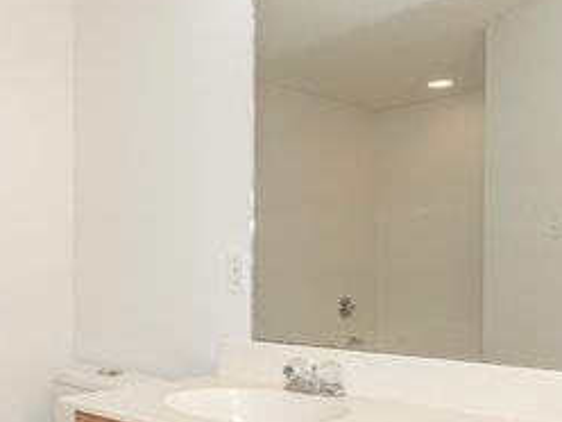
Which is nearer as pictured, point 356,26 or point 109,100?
point 356,26

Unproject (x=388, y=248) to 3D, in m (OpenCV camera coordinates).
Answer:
(0.26, 0.10, 1.74)

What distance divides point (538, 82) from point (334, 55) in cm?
55

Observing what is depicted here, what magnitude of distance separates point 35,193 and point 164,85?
0.67m

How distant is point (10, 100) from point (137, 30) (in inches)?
21.2

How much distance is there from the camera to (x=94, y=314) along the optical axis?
7.94 feet

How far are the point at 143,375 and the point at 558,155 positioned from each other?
1406 millimetres

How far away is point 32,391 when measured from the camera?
92.6 inches

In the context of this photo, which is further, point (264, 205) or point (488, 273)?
point (264, 205)

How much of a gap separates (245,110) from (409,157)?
0.55 m

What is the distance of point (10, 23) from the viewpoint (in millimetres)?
2450

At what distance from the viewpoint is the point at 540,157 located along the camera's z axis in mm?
1526

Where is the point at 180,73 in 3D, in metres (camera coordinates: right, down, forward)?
(-0.34, -0.43, 2.21)

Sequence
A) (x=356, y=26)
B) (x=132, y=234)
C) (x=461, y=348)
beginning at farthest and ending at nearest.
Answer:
(x=132, y=234) > (x=356, y=26) > (x=461, y=348)

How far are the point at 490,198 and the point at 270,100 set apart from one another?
0.70 meters

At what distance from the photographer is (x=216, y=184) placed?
2079mm

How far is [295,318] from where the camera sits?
1.86 metres

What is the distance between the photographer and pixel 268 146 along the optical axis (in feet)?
6.49

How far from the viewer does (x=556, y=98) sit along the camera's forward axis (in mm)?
1519

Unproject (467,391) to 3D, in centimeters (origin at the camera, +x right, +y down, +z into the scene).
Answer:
(40, 40, 148)

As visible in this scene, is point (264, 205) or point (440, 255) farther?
point (264, 205)

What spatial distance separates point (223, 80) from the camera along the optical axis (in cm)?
209

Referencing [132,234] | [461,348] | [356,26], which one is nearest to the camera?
[461,348]
